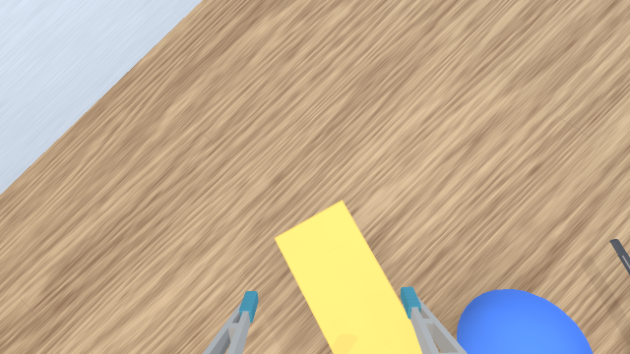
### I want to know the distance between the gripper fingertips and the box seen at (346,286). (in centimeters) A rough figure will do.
roughly 3 cm

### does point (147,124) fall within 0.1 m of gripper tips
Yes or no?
no

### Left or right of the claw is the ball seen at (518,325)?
right

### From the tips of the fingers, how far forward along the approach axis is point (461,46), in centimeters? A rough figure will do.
roughly 12 cm

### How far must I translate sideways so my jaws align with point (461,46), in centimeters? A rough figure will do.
right 11 cm

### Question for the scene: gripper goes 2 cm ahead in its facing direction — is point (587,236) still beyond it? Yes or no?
yes

